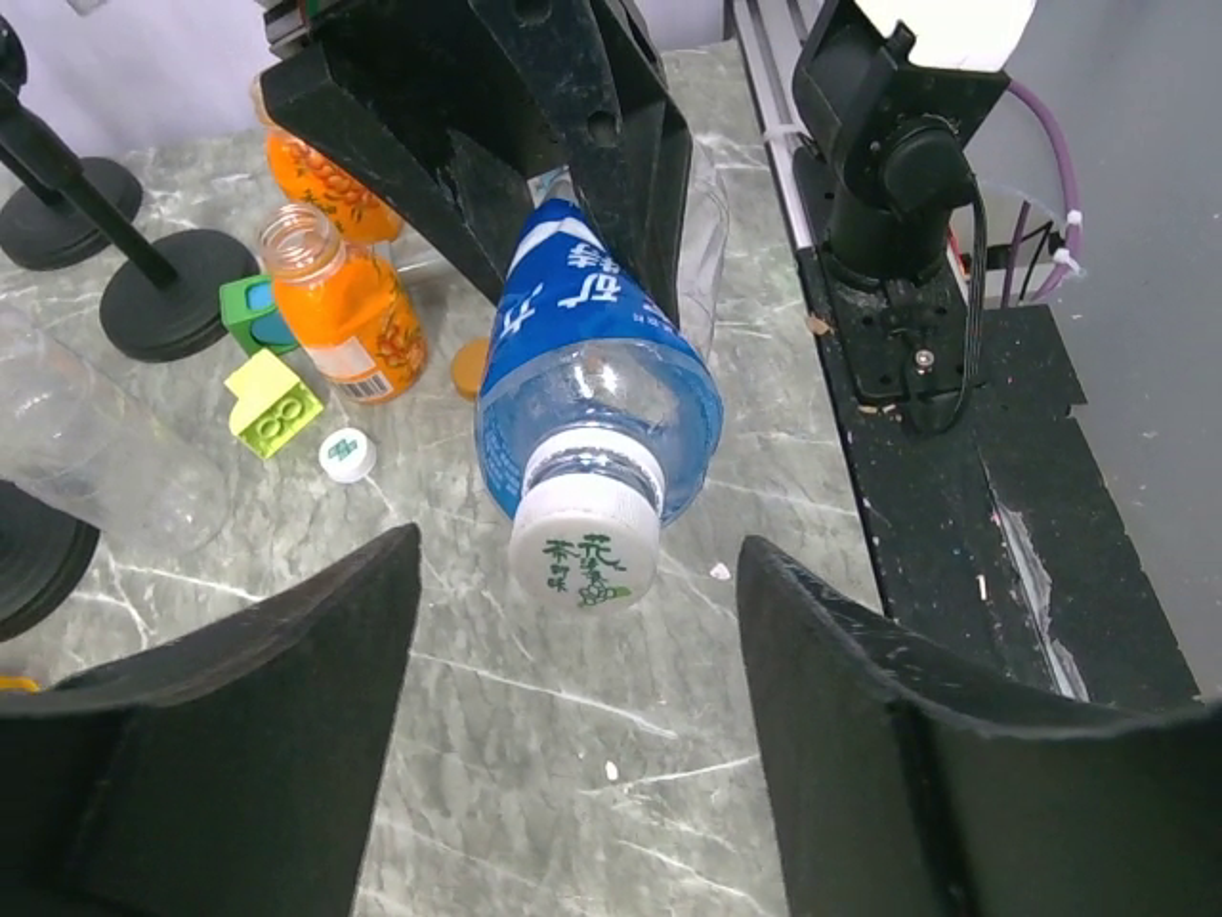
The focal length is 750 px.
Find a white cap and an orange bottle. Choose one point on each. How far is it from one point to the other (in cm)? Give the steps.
White cap: at (587, 533), depth ≈ 14.0 cm
Orange bottle: at (308, 176), depth ≈ 45.3 cm
Difference in the image plane ≈ 26.0 cm
Depth difference = 45.3 − 14.0 = 31.3 cm
Straight-line distance = √(difference in the image plane² + depth difference²) = √(26.0² + 31.3²) = 40.7 cm
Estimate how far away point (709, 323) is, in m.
0.25
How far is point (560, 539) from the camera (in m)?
0.14
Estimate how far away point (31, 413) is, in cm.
31.0
